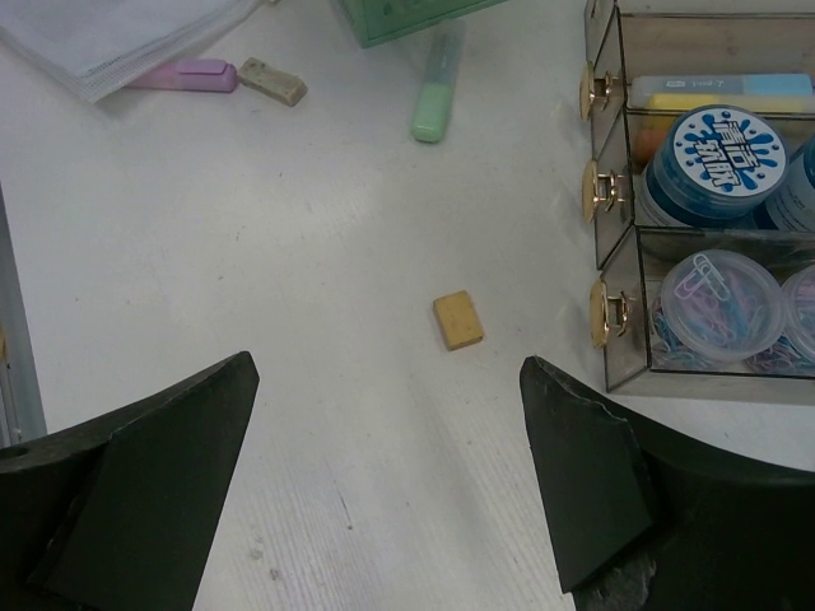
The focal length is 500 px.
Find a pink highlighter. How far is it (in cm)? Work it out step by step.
Position in the image: (191, 77)
Opposite edges: (140, 76), (237, 76)
Apparent size = 237 − 140 = 97 px
Actual size ≈ 7.9 cm
Distance from the camera = focal length × actual size / apparent size = 500 × 7.9 / 97 = 40.7 cm
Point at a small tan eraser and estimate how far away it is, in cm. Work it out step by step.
Position in the image: (457, 318)
Opposite edges: (448, 294), (467, 347)
Apparent size = √((467 − 448)² + (347 − 294)²) = 56 px
Actual size ≈ 3.6 cm
Distance from the camera = focal length × actual size / apparent size = 500 × 3.6 / 56 = 32.1 cm
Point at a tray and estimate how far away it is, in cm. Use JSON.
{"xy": [611, 204], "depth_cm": 30.1}
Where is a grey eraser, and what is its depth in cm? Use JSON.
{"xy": [274, 79], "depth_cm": 38.8}
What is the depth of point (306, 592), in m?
0.271
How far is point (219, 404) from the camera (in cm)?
12.3
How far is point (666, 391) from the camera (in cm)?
28.0
